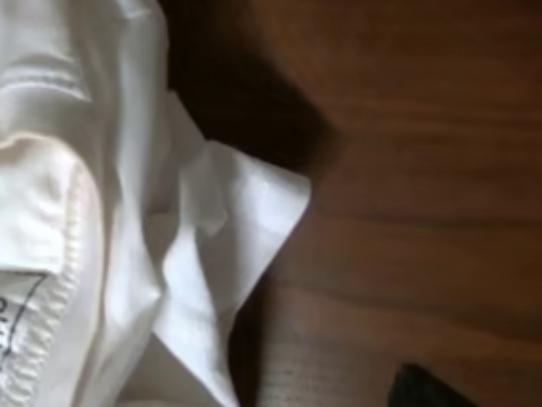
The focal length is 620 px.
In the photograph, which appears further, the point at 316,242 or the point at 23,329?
the point at 316,242

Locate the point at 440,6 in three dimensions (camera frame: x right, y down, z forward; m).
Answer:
(0.053, -0.063, 0.205)

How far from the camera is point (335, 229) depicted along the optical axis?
8.67 inches

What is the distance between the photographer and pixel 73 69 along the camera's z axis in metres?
0.155

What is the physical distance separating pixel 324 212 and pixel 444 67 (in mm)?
61

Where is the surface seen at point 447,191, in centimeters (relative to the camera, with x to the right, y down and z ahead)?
(5.7, -0.4, 21.6)

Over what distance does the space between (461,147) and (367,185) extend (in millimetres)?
32

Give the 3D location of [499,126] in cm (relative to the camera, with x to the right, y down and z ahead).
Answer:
(7.1, -2.5, 21.1)

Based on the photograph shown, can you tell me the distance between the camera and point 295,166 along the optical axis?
0.217 m

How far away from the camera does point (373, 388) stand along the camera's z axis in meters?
0.230

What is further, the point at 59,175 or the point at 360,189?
the point at 360,189

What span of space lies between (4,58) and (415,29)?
0.129 meters

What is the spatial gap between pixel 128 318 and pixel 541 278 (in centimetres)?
13.7

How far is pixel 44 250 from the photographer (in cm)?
16.8

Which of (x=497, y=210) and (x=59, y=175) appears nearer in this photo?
(x=59, y=175)

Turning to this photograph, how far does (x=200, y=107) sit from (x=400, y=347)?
109 mm

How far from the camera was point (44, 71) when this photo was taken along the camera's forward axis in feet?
0.508

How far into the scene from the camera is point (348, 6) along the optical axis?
0.207 metres

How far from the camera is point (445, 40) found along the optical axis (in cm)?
20.7

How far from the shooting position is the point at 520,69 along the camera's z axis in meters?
0.207

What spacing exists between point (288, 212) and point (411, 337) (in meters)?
0.070
